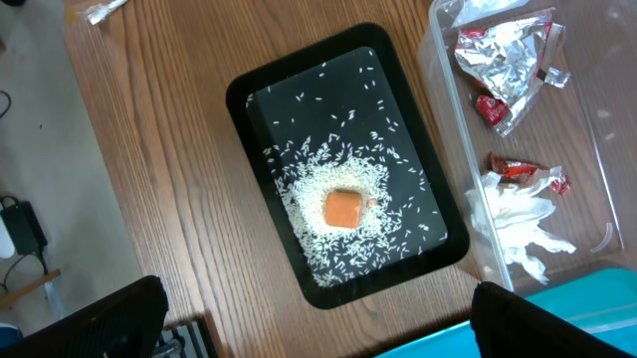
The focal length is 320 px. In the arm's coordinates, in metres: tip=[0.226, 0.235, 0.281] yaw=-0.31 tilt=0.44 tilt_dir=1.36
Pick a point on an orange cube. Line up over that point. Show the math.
Orange cube: pixel (343, 203)
Going straight down, the gripper lands at: (329, 206)
Error right in the picture ≈ 0.016 m
Error up in the picture ≈ 0.004 m
Picture right, in the arm's axes = (cos(yaw), sin(yaw)) = (cos(-0.31), sin(-0.31)) = (0.952, -0.305)
Picture up, in the arm's axes = (-sin(yaw), cos(yaw)) = (0.305, 0.952)
Move = error right × picture right + error up × picture up = 0.016 × (0.952, -0.305) + 0.004 × (0.305, 0.952) = (0.016, -0.001) m
New position = tip + move = (0.226, 0.235) + (0.016, -0.001) = (0.242, 0.234) m
Distance to move = √(0.016² + (-0.001)²) = 0.016 m
Lined up to begin with (within 0.02 m)? 0.016 < 0.02, so yes
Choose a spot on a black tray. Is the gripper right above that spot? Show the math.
Black tray: pixel (365, 36)
Going straight down, the gripper lands at: (329, 206)
Error right in the picture ≈ 0.040 m
Error up in the picture ≈ 0.193 m
Picture right, in the arm's axes = (cos(yaw), sin(yaw)) = (cos(-0.31), sin(-0.31)) = (0.952, -0.305)
Picture up, in the arm's axes = (-sin(yaw), cos(yaw)) = (0.305, 0.952)
Move = error right × picture right + error up × picture up = 0.040 × (0.952, -0.305) + 0.193 × (0.305, 0.952) = (0.097, 0.172) m
New position = tip + move = (0.226, 0.235) + (0.097, 0.172) = (0.323, 0.407) m
Distance to move = √(0.097² + 0.172²) = 0.197 m
Lined up (within 0.02 m)? 0.197 ≥ 0.02, so no
